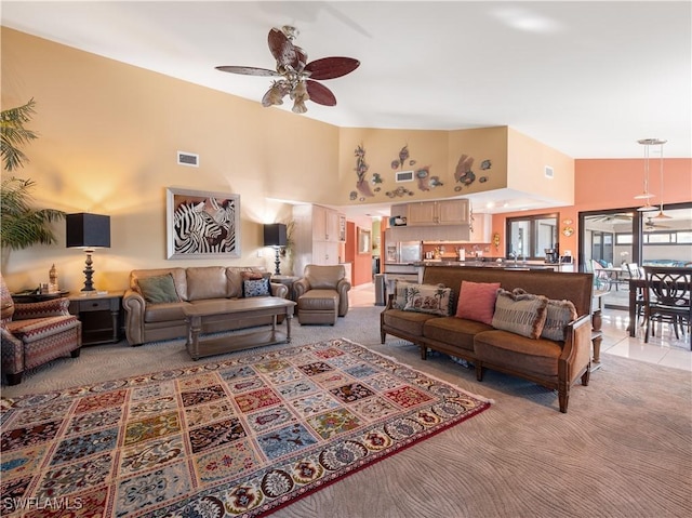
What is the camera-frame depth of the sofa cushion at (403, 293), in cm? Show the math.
Edge pixels: (406, 280), (398, 309)
Real size parallel to the image plane ≈ 37.2 cm
Size in pixels = sqrt((406 - 398)^2 + (309 - 280)^2) = 30 px
Focal length ≈ 320 px
Distance from the camera = focal length * real size / size in pixels = 320 * 37.2 / 30 = 396.8 cm
